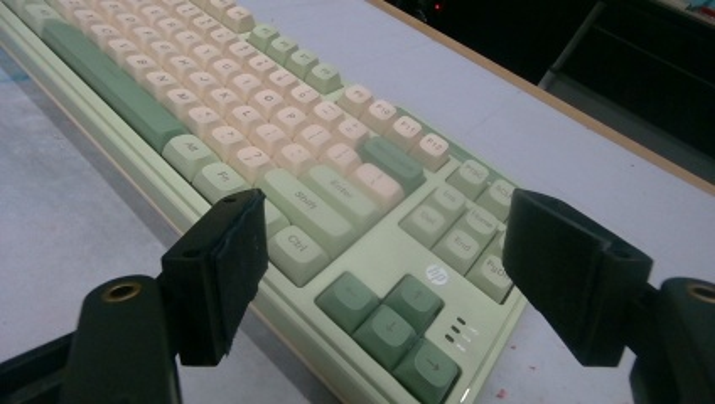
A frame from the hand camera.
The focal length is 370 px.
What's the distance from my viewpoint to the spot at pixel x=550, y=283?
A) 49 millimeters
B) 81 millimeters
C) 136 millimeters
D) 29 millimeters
B
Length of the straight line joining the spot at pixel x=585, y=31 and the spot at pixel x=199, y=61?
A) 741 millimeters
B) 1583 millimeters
B
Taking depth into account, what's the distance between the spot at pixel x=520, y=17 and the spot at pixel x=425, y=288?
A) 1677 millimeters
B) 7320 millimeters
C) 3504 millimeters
A
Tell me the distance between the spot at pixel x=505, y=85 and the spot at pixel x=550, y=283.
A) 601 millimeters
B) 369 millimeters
B
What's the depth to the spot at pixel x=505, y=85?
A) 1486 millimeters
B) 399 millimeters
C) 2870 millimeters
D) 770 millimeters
B
